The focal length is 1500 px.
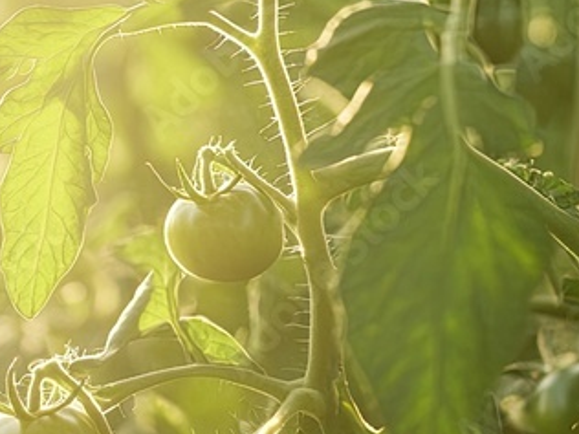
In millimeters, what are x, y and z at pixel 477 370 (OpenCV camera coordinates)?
(48, 40, 397)

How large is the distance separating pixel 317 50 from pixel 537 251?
115mm

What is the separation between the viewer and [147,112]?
1.18 metres

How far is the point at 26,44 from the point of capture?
57cm

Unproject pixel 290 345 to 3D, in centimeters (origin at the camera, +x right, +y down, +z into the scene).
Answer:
(0, 7, 80)

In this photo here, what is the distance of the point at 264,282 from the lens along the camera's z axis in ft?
2.66

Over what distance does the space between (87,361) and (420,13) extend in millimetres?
200

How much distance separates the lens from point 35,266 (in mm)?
574

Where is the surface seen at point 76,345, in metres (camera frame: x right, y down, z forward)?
(-0.14, 0.09, 1.01)

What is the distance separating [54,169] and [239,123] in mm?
270

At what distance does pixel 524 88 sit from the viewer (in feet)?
3.20

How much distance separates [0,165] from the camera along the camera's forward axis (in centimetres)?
140

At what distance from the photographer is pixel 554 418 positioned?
27.0 inches

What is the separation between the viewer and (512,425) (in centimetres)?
81

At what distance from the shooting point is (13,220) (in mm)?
576
